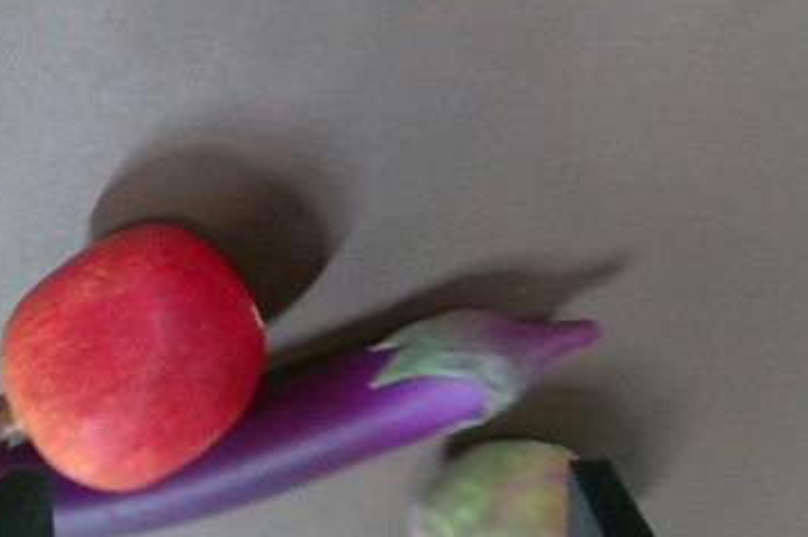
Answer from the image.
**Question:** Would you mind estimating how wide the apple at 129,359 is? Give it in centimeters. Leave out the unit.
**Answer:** 7.0

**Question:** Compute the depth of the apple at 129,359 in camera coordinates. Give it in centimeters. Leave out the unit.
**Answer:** 22.6

